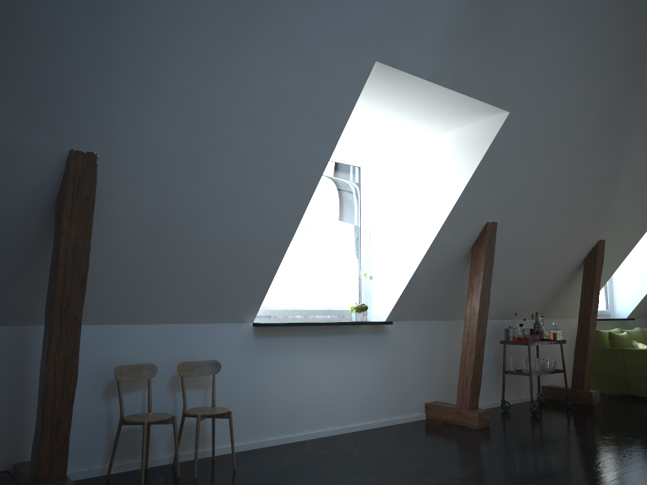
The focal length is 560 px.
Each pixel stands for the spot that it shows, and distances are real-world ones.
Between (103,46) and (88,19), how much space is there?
138 mm

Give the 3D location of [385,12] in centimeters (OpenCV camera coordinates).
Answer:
(37, -136, 331)

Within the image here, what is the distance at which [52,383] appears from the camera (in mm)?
2906

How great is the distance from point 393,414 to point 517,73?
10.3ft

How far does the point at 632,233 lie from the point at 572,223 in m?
1.40

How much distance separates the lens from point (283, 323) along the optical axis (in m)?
4.41

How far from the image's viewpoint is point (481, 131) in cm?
457

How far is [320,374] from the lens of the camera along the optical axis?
4.73 meters

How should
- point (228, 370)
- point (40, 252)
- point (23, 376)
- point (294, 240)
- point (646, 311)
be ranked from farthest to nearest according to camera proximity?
point (294, 240) → point (646, 311) → point (228, 370) → point (23, 376) → point (40, 252)

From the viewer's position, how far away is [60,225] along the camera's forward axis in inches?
114

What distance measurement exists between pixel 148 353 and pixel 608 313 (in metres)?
7.15

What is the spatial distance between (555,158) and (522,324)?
184 centimetres

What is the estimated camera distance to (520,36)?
12.9 feet

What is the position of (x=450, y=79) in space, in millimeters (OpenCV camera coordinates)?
(878, -1127, 3865)

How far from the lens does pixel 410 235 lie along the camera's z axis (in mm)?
5091

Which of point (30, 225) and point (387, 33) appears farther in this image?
point (387, 33)

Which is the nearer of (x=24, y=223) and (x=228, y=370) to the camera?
(x=24, y=223)

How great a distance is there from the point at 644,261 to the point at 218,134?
7.35 metres

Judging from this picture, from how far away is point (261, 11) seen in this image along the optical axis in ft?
9.67

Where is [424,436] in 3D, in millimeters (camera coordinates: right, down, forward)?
(851, 1630, 4700)

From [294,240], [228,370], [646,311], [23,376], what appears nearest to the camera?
[23,376]

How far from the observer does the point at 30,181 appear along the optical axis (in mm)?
2884
